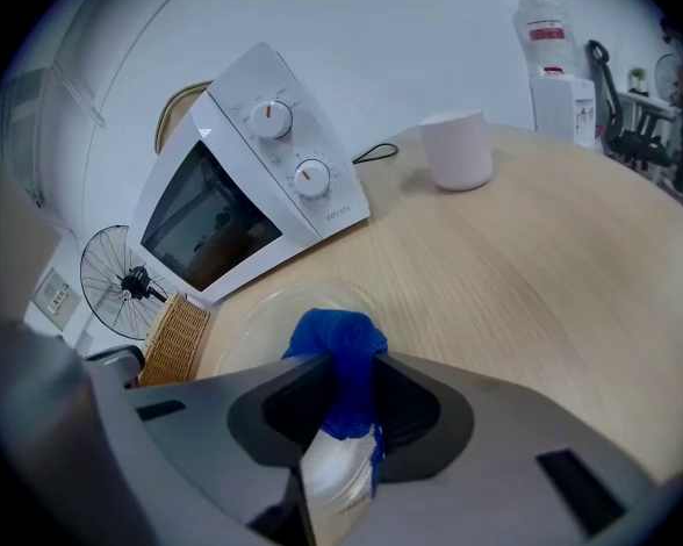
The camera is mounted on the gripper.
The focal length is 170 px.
Q: Quick one: depth of the plate at (252, 318), in cm? No need to be exact. Number only.
A: 26
Q: Quick one: depth of point (249, 282), in cm? No need to be exact. Number only.
A: 35
Q: Quick one: depth of the cloth at (333, 339), in cm? No need to be exact. Number only.
A: 11
Q: Quick one: depth of point (284, 270), in cm? No need to be exact. Number only.
A: 30
Q: Quick one: depth of point (217, 360), in cm? No need to be exact. Number only.
A: 24
Q: Quick one: depth of point (306, 109), in cm? No need to be exact. Number only.
A: 14
Q: How far into the scene is point (275, 365), counting from the camera, in cm? No need to be exact. Number only.
A: 9
